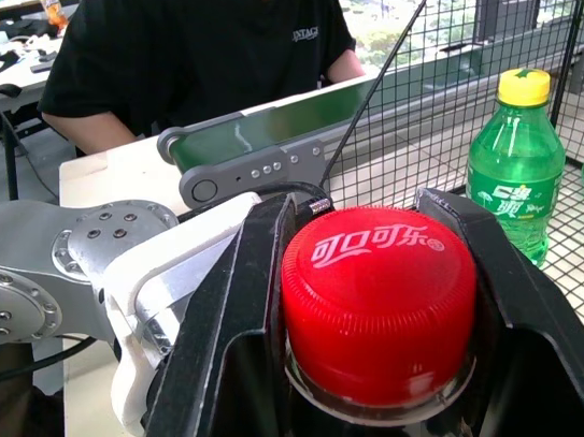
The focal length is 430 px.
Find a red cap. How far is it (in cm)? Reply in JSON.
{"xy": [378, 302], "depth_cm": 5.9}
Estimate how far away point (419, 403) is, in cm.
6.1
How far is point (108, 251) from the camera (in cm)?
19.1
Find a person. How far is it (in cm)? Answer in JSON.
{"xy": [201, 29], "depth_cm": 71.0}
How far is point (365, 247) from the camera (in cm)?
6.8
